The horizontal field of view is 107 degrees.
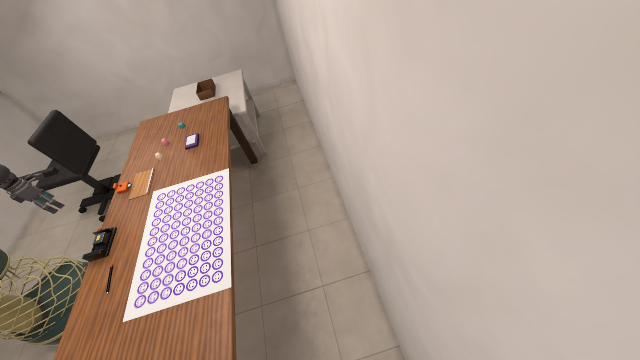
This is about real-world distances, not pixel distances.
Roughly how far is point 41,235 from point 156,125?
1868 mm

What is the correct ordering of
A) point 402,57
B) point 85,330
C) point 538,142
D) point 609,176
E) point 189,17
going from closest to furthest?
point 609,176
point 538,142
point 402,57
point 85,330
point 189,17

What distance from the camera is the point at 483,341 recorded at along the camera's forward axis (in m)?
0.411

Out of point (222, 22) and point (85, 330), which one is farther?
point (222, 22)

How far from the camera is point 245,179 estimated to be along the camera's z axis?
2412 mm

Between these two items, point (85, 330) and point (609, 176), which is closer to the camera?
point (609, 176)

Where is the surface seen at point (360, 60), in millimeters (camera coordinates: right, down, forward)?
(98, -290, 580)

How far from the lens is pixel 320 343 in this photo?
4.846 feet

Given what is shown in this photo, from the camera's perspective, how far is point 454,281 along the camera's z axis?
1.474 feet

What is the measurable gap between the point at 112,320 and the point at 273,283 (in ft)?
3.008

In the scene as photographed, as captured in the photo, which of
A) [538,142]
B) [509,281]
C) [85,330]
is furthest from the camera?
[85,330]

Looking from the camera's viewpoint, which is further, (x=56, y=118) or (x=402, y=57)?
(x=56, y=118)

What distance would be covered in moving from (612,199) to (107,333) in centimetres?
151.4

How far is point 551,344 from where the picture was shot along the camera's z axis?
264 millimetres

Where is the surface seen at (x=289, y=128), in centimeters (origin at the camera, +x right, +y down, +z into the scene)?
(-35.6, -60.1, 278.5)

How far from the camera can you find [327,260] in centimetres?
178.0

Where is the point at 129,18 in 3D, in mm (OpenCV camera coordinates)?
(-1984, -1682, 2487)

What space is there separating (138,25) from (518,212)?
11.693ft

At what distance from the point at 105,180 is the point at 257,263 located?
83.60 inches

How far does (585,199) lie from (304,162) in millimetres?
2272

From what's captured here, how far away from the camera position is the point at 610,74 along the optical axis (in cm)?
14.9

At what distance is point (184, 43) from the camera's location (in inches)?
109.10

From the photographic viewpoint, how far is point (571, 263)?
0.212 m
